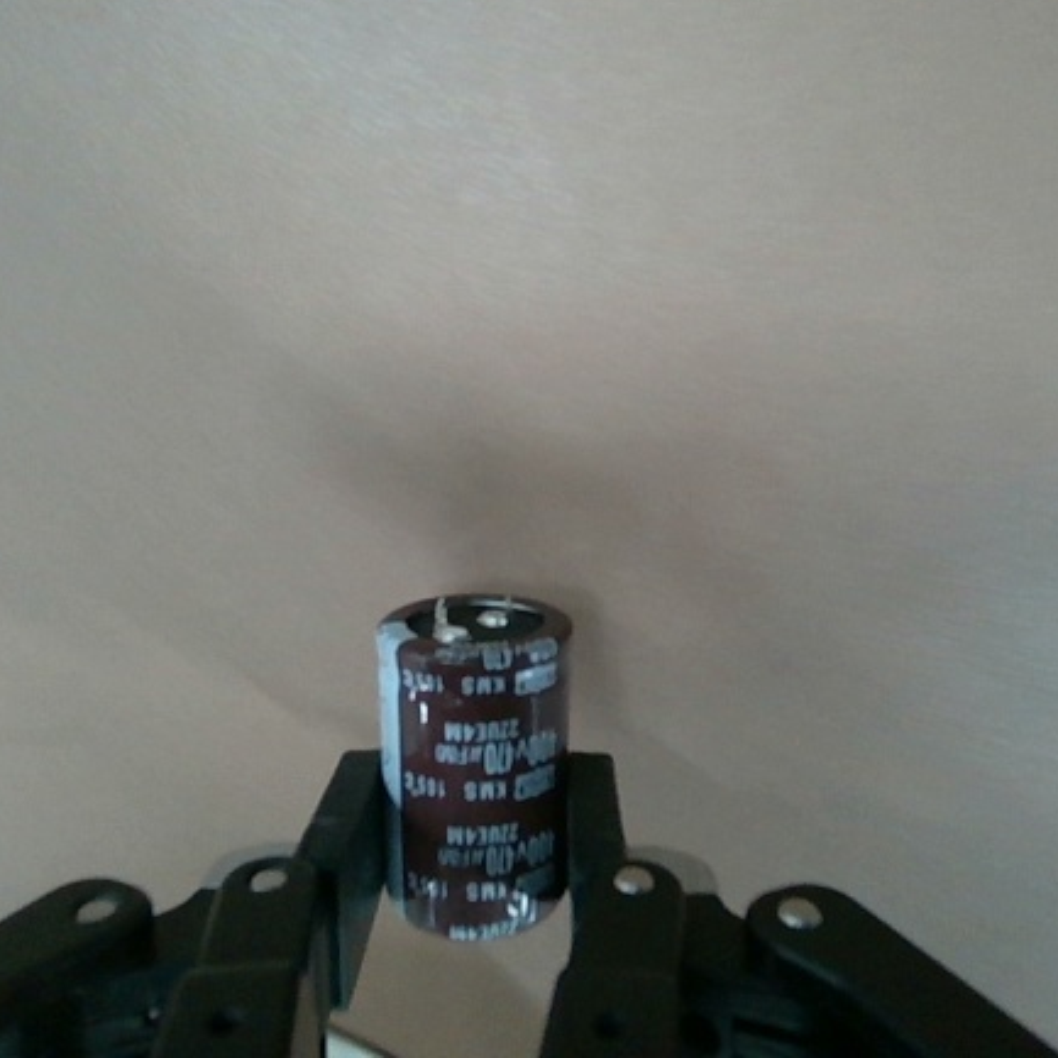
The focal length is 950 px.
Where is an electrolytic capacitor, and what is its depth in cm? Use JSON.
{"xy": [472, 729], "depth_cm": 13.5}
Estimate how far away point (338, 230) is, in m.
0.169
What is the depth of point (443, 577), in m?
0.179
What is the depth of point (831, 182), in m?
0.160
